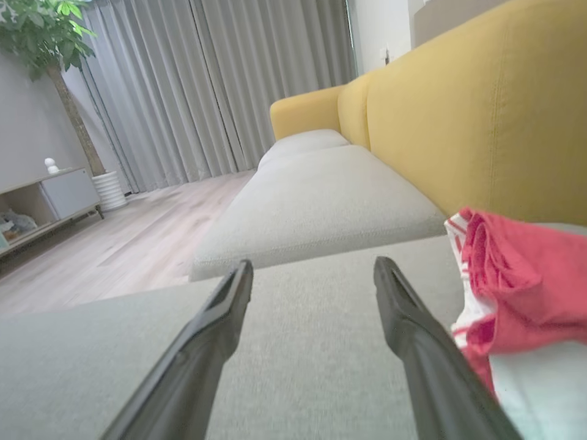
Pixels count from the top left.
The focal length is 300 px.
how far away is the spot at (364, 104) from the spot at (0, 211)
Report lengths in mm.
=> about 2645 mm
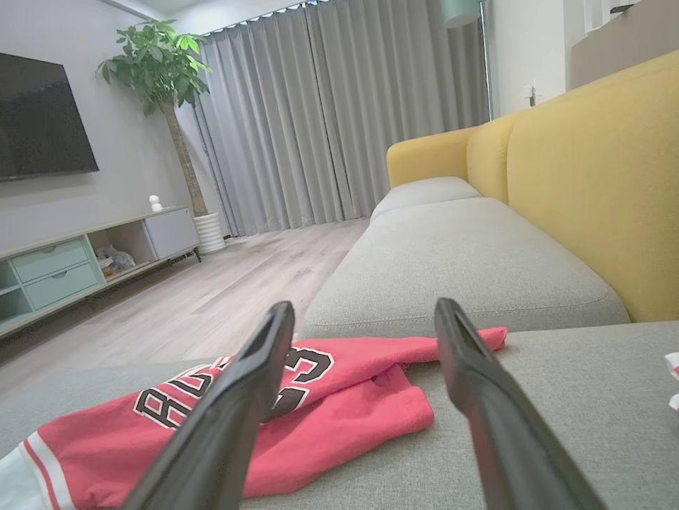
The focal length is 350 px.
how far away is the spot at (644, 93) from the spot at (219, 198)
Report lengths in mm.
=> about 4020 mm
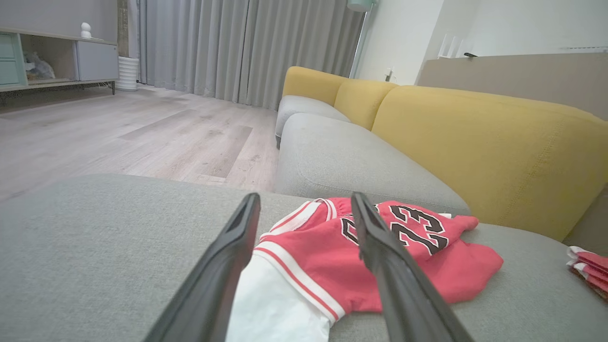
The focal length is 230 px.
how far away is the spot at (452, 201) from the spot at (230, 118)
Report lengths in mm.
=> about 2247 mm
